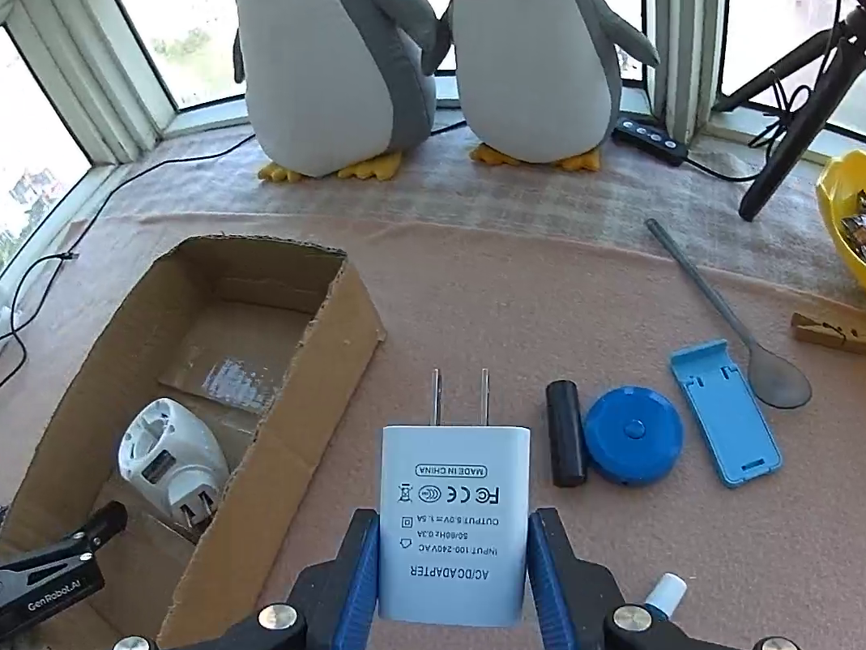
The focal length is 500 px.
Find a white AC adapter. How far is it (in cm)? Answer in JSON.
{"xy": [451, 510], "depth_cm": 10.6}
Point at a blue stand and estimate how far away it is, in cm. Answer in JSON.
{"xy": [722, 414], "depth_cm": 23.3}
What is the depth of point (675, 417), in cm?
23.0
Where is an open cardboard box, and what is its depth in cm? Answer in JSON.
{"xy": [306, 445], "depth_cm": 24.8}
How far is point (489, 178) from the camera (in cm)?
37.2
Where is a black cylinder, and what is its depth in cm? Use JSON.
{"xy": [565, 433], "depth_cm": 23.5}
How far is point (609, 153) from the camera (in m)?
0.37
